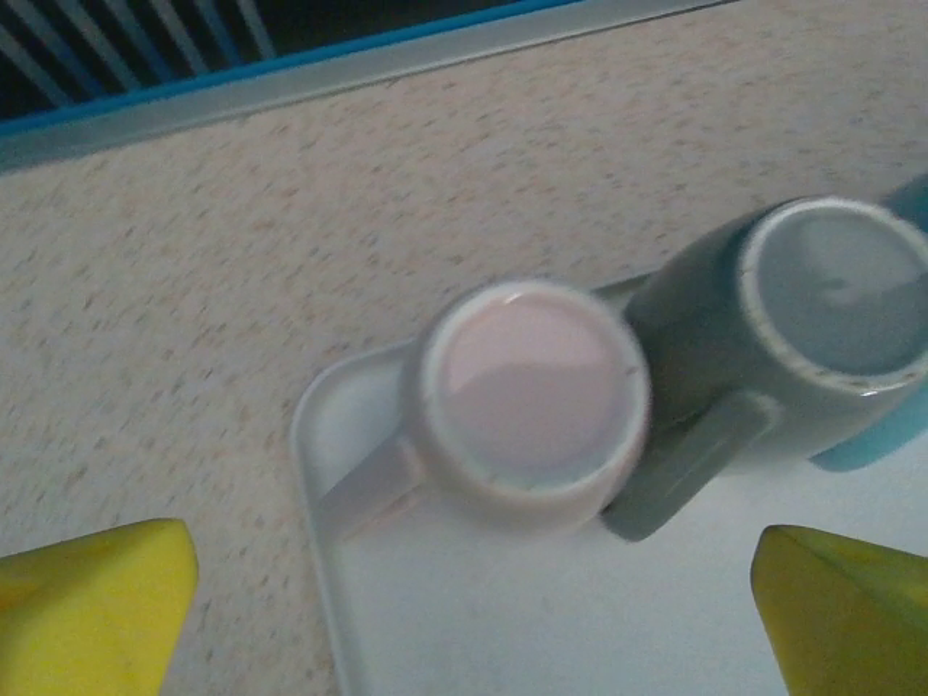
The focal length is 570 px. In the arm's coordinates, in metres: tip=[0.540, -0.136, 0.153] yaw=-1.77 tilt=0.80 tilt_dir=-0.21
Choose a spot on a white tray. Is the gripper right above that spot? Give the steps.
White tray: pixel (442, 608)
Where the gripper would land: (471, 546)
Gap right in the image ≈ -0.011 m
Gap up in the image ≈ -0.023 m
Image right, in the arm's axes = (cos(yaw), sin(yaw)) = (cos(-1.77), sin(-1.77)) = (-0.198, -0.980)
Image up, in the arm's axes = (-sin(yaw), cos(yaw)) = (0.980, -0.198)
Move = gap right * image right + gap up * image up = -0.011 * (-0.198, -0.980) + (-0.023) * (0.980, -0.198) = (-0.020, 0.015) m
Goal = tip + move = (0.540, -0.136) + (-0.020, 0.015) = (0.520, -0.121) m
Length of the move = sqrt((-0.020)^2 + 0.015^2) = 0.025 m
Lined up (within 0.02 m)? 0.025 >= 0.02, so no
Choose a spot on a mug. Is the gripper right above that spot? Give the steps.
Mug: pixel (780, 329)
Where the gripper would land: (471, 546)
Gap right in the image ≈ 0.074 m
Gap up in the image ≈ 0.051 m
Image right, in the arm's axes = (cos(yaw), sin(yaw)) = (cos(-1.77), sin(-1.77)) = (-0.198, -0.980)
Image up, in the arm's axes = (-sin(yaw), cos(yaw)) = (0.980, -0.198)
Move = gap right * image right + gap up * image up = 0.074 * (-0.198, -0.980) + 0.051 * (0.980, -0.198) = (0.035, -0.083) m
Goal = tip + move = (0.540, -0.136) + (0.035, -0.083) = (0.575, -0.219) m
Length of the move = sqrt(0.035^2 + (-0.083)^2) = 0.090 m
Lined up (within 0.02 m)? 0.090 >= 0.02, so no
